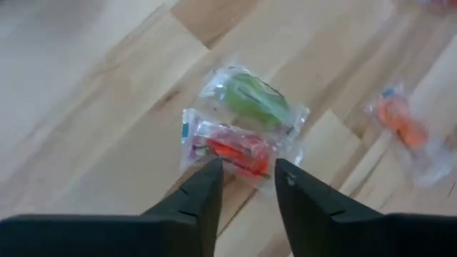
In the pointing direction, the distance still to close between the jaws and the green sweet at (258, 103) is 2.2 in.
